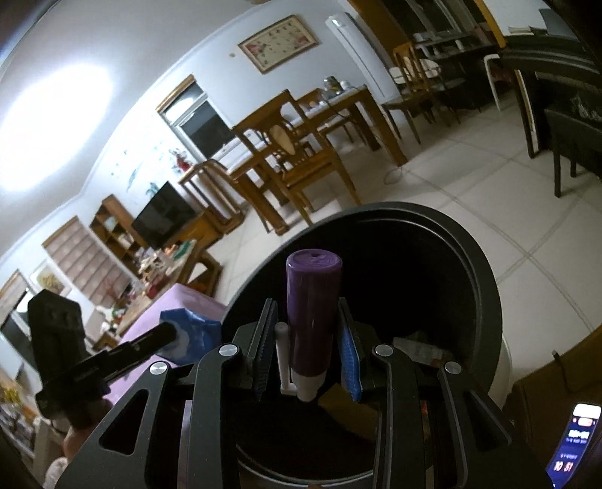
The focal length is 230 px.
Input: If the purple tube and the television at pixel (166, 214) were accidentally swapped, on which side of the television would the purple tube then be, right or left?
Output: Left.
Input: If the television slid steadily leftward across the picture while the purple tube stayed put, would their side-to-side gap shrink at first?
Output: No.
Input: From a fixed spot the same distance from both, which of the television or the purple tube would need less zoom to fill the frame?
Output: The television.
Input: Is this statement false or true: the purple tube is larger than the television in real life?
Output: False.
Input: Suppose a depth sensor's output is colored so far things are bright and near things are dark. Which of the purple tube or the television shows up darker?
Output: The purple tube.
Input: If the two objects were actually the same size, which would look bigger in the image, the television or the purple tube?
Output: The purple tube.
